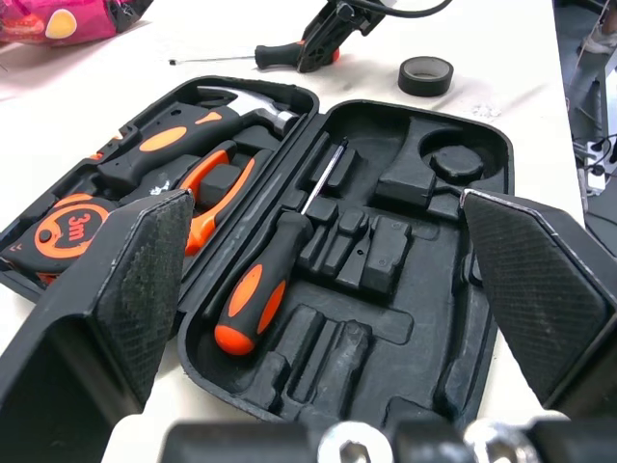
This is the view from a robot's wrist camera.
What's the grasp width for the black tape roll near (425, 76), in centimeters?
Somewhere near 5.1 centimeters.
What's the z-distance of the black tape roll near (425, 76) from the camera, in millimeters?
It's 377 millimeters away.
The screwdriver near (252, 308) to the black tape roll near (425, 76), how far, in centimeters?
Around 30.0 centimeters, point to point.
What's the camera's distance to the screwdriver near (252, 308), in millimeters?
Looks like 202 millimeters.
